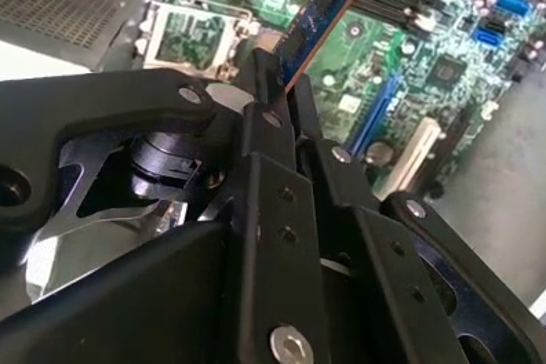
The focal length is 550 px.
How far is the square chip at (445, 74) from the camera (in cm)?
37.2
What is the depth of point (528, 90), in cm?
36.4
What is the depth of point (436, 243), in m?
0.11
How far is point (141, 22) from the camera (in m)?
0.33
